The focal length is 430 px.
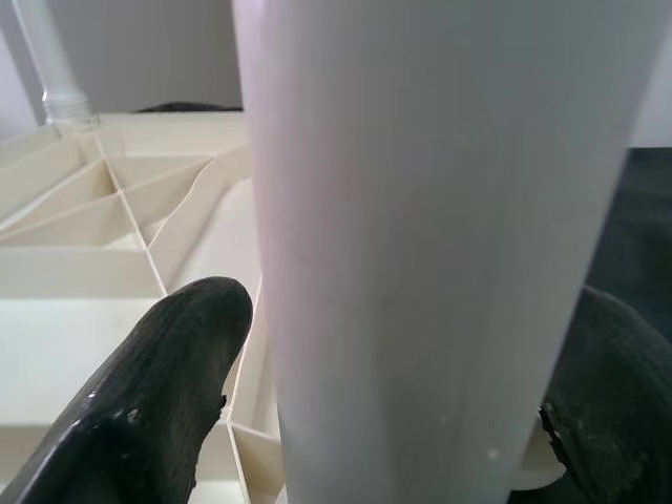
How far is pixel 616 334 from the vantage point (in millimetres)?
66

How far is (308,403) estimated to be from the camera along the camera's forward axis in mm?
69

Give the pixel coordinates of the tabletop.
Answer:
(96, 242)

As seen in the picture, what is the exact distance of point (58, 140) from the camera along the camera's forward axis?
1.380 ft

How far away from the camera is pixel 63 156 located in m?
0.400

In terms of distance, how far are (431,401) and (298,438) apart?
28mm

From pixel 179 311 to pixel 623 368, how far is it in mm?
72

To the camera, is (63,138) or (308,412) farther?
(63,138)

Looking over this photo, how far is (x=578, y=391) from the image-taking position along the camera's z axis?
7.1cm

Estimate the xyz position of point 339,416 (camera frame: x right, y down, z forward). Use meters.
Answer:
(0.001, 0.026, 0.065)

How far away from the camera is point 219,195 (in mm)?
356

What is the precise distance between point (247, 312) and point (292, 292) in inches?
1.55

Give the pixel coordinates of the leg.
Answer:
(441, 242)

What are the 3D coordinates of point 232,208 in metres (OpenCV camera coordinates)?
(-0.080, -0.032, 0.336)

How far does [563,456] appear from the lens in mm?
73

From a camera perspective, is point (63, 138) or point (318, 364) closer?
point (318, 364)

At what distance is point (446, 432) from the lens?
64 mm

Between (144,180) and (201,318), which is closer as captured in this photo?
(201,318)

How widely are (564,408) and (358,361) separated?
1.61 inches
